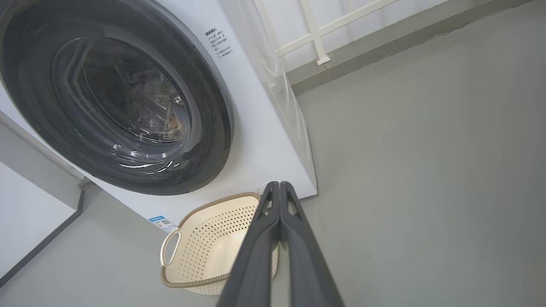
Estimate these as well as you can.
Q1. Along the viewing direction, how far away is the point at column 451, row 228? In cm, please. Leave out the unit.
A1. 37.1

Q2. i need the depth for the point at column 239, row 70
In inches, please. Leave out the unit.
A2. 14.2

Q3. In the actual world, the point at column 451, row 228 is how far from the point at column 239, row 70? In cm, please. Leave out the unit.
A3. 47.7

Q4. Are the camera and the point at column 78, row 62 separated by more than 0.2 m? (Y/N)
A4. Y

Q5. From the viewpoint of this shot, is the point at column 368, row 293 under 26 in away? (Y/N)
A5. Y

